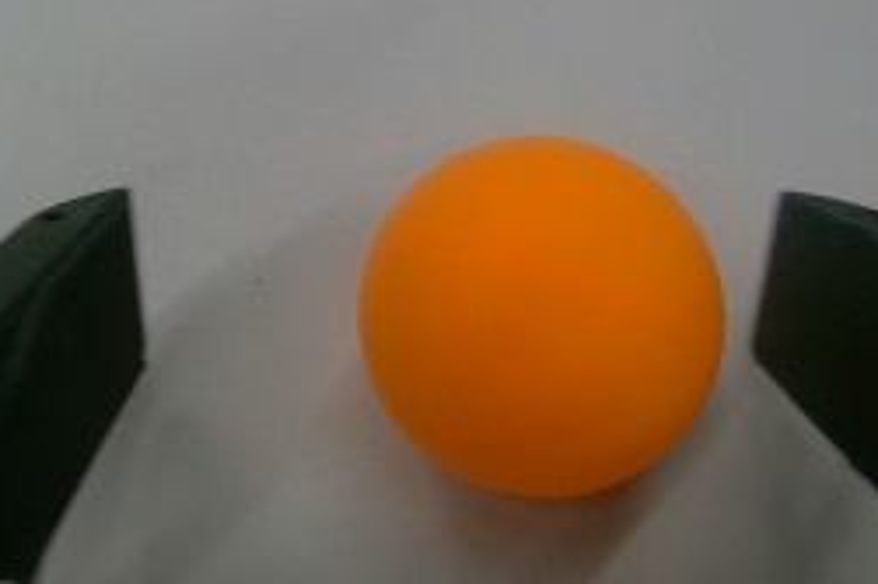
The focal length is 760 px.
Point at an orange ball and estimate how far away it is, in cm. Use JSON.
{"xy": [543, 319], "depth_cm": 7.3}
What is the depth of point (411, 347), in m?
0.078
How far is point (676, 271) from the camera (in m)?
0.076
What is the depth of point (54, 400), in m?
0.068
